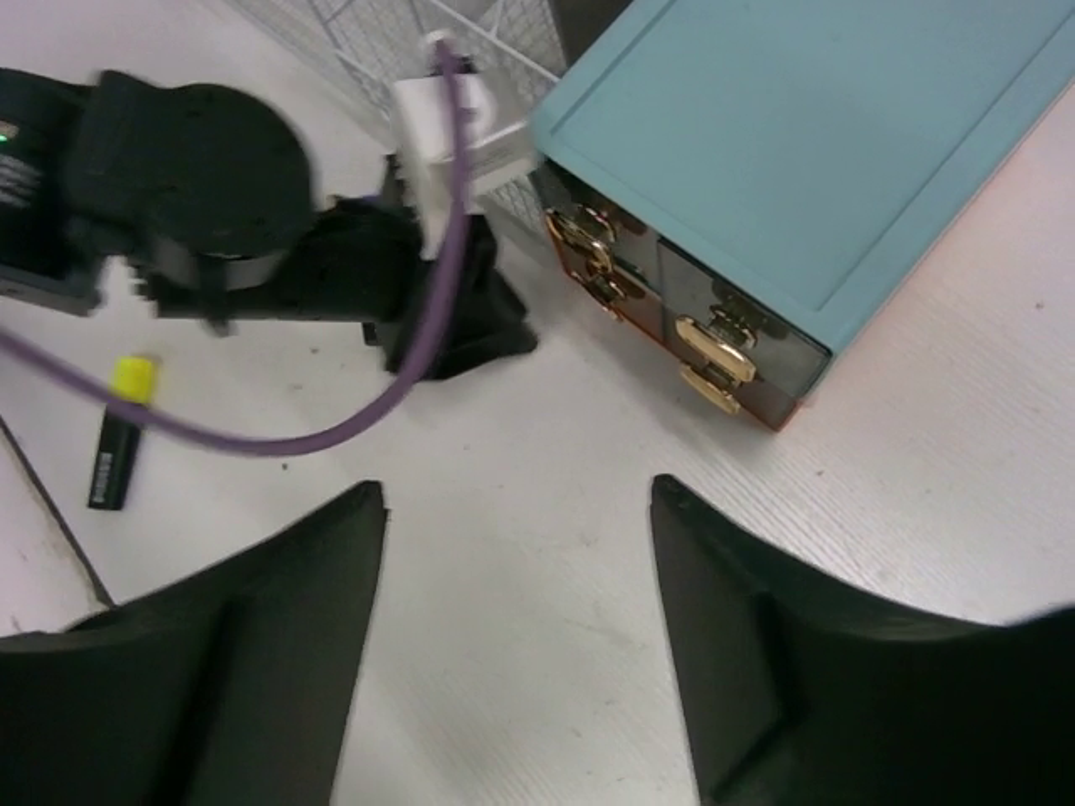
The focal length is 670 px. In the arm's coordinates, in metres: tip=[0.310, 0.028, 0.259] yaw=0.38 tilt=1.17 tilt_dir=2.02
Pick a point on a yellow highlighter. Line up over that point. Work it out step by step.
Yellow highlighter: pixel (136, 370)
Going straight down, the gripper lands at: (603, 563)
Offset right in the picture ≈ -0.317 m
Offset up in the picture ≈ 0.136 m
Picture right, in the arm's axes = (cos(yaw), sin(yaw)) = (cos(0.38), sin(0.38)) = (0.929, 0.371)
Picture up, in the arm's axes = (-sin(yaw), cos(yaw)) = (-0.371, 0.929)
Move = offset right × picture right + offset up × picture up = -0.317 × (0.929, 0.371) + 0.136 × (-0.371, 0.929) = (-0.345, 0.009) m
Target = tip + move = (0.310, 0.028) + (-0.345, 0.009) = (-0.035, 0.037) m
Distance to move = √((-0.345)² + 0.009²) = 0.345 m
Lined up to begin with (within 0.02 m)? 0.345 ≥ 0.02, so no
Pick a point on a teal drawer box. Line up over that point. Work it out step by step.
Teal drawer box: pixel (760, 160)
Going straight down, the gripper lands at: (603, 563)
Offset right in the picture ≈ 0.080 m
Offset up in the picture ≈ 0.144 m
Picture right, in the arm's axes = (cos(yaw), sin(yaw)) = (cos(0.38), sin(0.38)) = (0.929, 0.371)
Picture up, in the arm's axes = (-sin(yaw), cos(yaw)) = (-0.371, 0.929)
Move = offset right × picture right + offset up × picture up = 0.080 × (0.929, 0.371) + 0.144 × (-0.371, 0.929) = (0.021, 0.163) m
Target = tip + move = (0.310, 0.028) + (0.021, 0.163) = (0.331, 0.191) m
Distance to move = √(0.021² + 0.163²) = 0.164 m
Lined up to begin with (within 0.02 m)? 0.164 ≥ 0.02, so no
